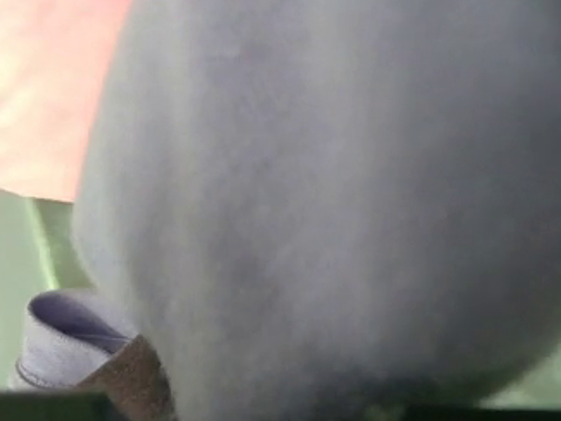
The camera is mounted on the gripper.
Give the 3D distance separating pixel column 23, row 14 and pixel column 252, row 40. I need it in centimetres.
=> 28.2 cm
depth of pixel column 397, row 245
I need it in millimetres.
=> 76 mm
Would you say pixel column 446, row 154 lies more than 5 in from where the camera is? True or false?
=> false
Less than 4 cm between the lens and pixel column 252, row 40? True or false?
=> false
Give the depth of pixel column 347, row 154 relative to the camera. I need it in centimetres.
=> 8.0 cm
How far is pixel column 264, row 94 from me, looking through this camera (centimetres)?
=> 8.5 cm
